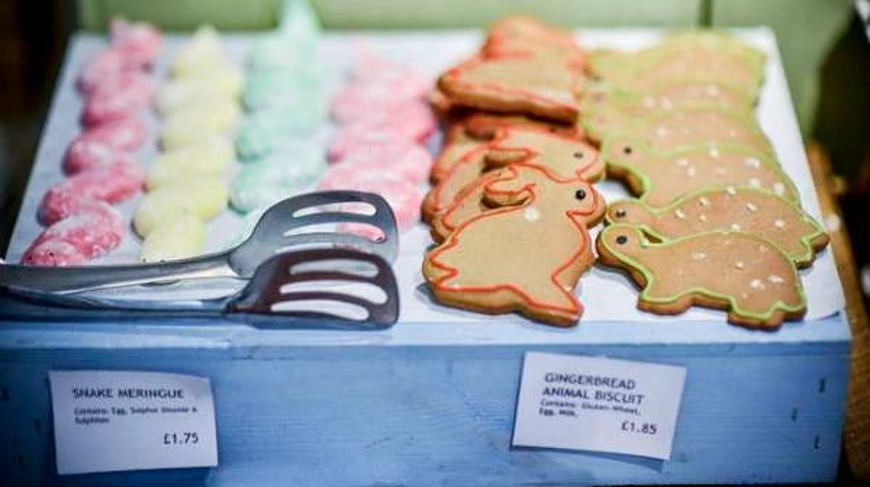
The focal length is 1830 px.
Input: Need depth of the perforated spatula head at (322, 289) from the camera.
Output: 1013 mm
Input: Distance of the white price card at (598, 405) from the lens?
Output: 991 mm
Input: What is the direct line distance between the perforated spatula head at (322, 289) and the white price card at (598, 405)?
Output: 164 mm
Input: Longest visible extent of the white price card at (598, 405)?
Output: 87 mm
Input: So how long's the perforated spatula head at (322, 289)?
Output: 91 mm
